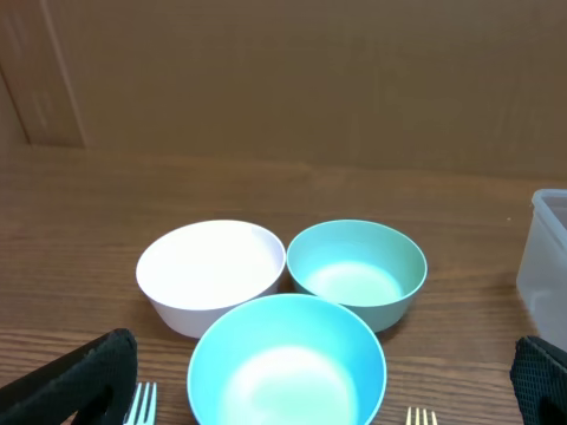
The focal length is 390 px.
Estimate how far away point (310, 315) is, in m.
0.285
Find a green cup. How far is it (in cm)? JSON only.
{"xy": [357, 263], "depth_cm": 38.6}
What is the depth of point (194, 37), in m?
0.538
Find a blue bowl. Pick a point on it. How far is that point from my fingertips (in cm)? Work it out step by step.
Where the fingertips would meet: at (324, 349), depth ~ 9.5 cm
Blue bowl: at (286, 370), depth ~ 27.7 cm
Forward = object depth - fingertip depth = 27.7 - 9.5 = 18.2 cm
Right of the fingertips ~ -3.0 cm
Down from the fingertips ~ 7.9 cm
Straight-line distance = sqrt(forward**2 + right**2 + down**2) = sqrt(18.2**2 + (-3.0)**2 + 7.9**2) = 20.1 cm
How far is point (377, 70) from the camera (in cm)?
54.4
